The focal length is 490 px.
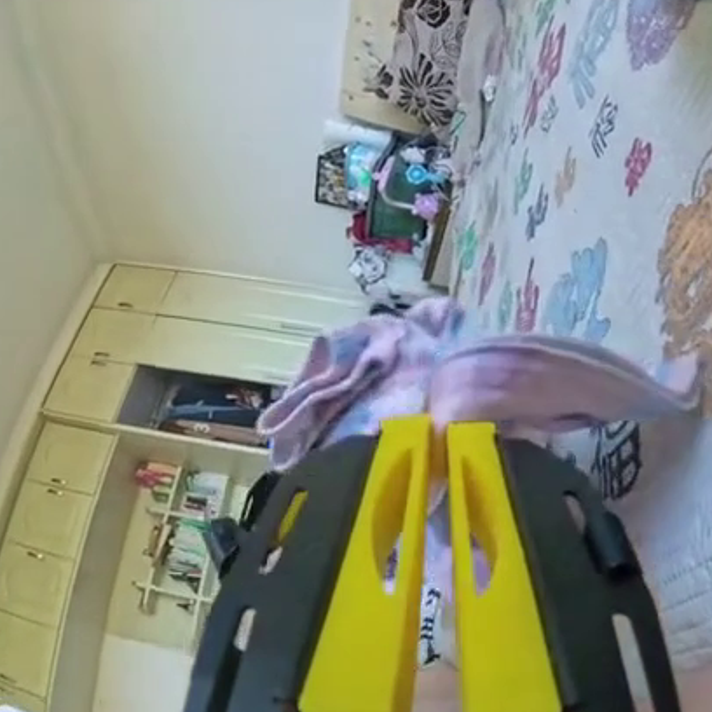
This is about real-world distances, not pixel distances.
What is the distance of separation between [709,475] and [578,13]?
569 mm

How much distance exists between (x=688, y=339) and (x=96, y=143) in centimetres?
314.0

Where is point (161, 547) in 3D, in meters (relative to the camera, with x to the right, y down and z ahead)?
(-1.173, 1.064, 2.627)

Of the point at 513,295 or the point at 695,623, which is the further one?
the point at 513,295

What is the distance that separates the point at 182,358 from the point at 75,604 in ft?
4.889

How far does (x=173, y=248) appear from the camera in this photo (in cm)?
312.5

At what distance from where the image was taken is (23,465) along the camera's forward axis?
8.122 ft

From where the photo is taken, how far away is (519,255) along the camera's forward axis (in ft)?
1.883

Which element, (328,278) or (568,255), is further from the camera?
(328,278)

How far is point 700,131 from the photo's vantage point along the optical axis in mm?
209

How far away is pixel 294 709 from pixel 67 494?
9.635 feet

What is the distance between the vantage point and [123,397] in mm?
2687

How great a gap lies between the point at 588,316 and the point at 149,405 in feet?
9.783

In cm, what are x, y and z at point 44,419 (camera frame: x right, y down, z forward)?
(-188.7, 31.2, 265.0)

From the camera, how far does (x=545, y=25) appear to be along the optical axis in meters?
0.634

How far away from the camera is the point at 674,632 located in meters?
0.152

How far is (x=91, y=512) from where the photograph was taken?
238.1cm

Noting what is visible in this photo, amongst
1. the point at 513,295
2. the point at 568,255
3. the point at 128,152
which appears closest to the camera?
the point at 568,255

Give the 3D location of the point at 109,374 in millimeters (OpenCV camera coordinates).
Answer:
(-1477, 69, 2768)

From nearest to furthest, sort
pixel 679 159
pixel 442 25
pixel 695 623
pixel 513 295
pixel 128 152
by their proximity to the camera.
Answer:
1. pixel 695 623
2. pixel 679 159
3. pixel 513 295
4. pixel 442 25
5. pixel 128 152

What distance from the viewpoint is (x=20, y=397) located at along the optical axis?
258.5 centimetres

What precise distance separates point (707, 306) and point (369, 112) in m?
2.012

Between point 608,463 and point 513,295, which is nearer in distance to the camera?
point 608,463
